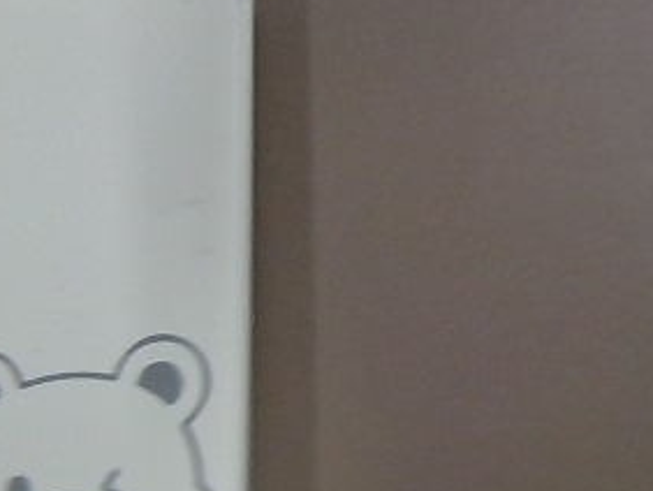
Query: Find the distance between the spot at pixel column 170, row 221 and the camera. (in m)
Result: 0.403 metres from the camera.
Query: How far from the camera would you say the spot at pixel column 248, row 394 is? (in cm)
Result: The depth is 37.3 centimetres.
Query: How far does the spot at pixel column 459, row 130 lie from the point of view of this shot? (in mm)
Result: Estimated at 383 millimetres.
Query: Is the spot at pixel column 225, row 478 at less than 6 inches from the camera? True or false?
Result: false
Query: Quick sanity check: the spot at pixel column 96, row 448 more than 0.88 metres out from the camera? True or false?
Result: false
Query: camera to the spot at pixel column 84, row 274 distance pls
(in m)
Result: The spot at pixel column 84, row 274 sits about 0.406 metres away.
